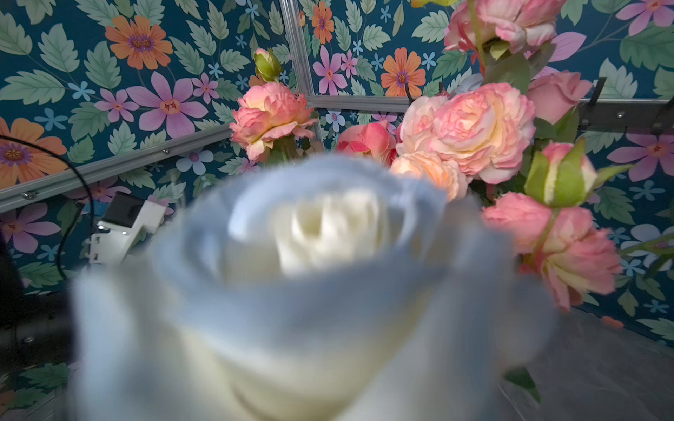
**The pink rose at (x=420, y=164), left of the hand or right of it?
(A) left (B) right**
B

**Please tell me the depth of the pink rose at (x=420, y=164) as seen from the camera.
(A) 0.650 m (B) 0.191 m (C) 1.199 m (D) 0.353 m**
B

**Point the gripper at the pink rose at (x=420, y=164): going by the camera picture, up or down?
(A) down (B) up**
B

